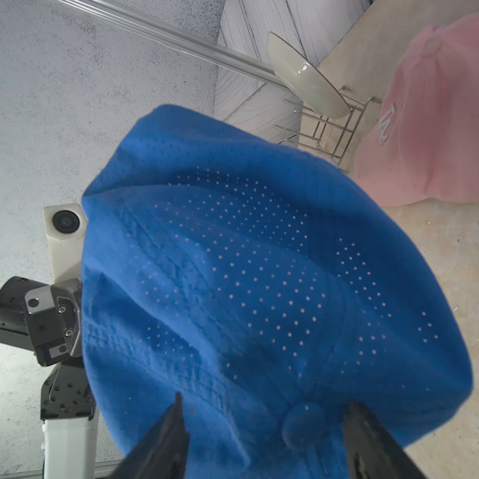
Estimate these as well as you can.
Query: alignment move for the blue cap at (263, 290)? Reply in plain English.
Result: Slide 0.2 cm left and 3.4 cm up.
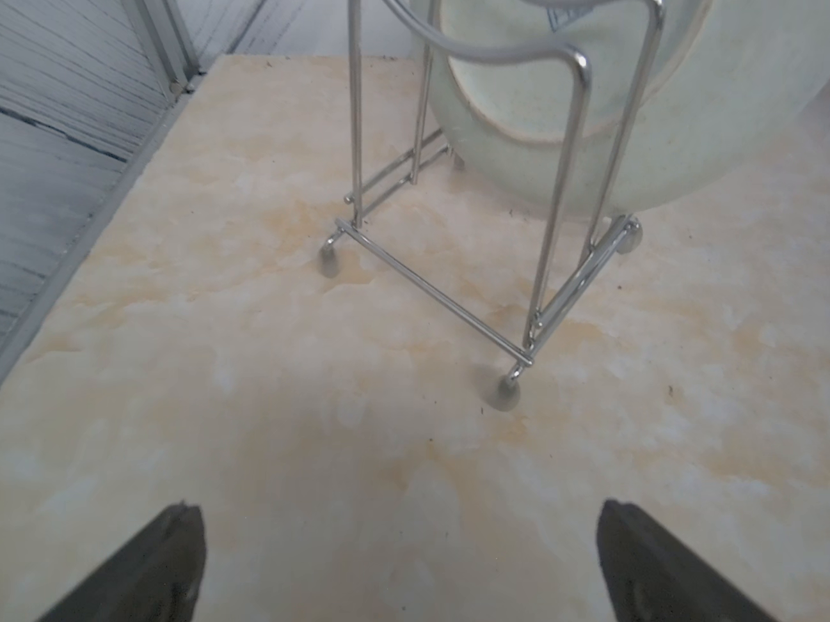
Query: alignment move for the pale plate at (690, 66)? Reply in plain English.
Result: Slide 9.8 cm right and 8.1 cm up.
